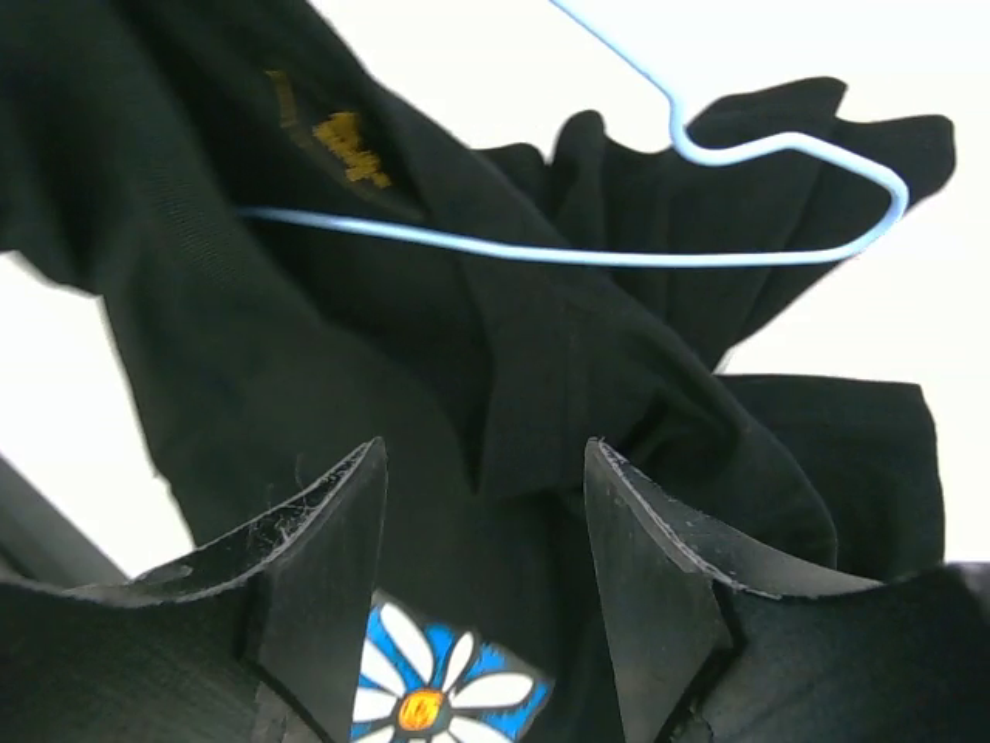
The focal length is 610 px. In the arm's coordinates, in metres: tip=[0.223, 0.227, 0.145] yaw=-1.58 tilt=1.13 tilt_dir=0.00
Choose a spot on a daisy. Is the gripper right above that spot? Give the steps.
Daisy: pixel (433, 697)
Where the gripper would land: (489, 475)
Offset right in the picture: about -0.021 m
Offset up in the picture: about -0.075 m
Picture right, in the arm's axes = (cos(yaw), sin(yaw)) = (cos(-1.58), sin(-1.58)) = (-0.009, -1.000)
Picture up, in the arm's axes = (-sin(yaw), cos(yaw)) = (1.000, -0.009)
Move = offset right * picture right + offset up * picture up = -0.021 * (-0.009, -1.000) + (-0.075) * (1.000, -0.009) = (-0.075, 0.022) m
Target = tip + move = (0.223, 0.227) + (-0.075, 0.022) = (0.148, 0.249) m
Length of the move = sqrt((-0.075)^2 + 0.022^2) = 0.078 m
Lined up (within 0.02 m)? 0.078 >= 0.02, so no
